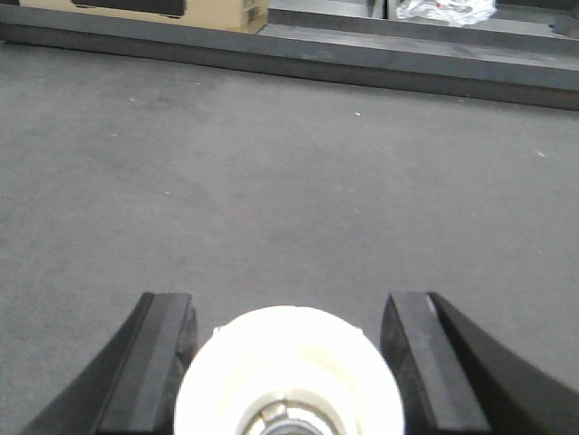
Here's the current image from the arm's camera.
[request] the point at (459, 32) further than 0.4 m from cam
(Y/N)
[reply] Y
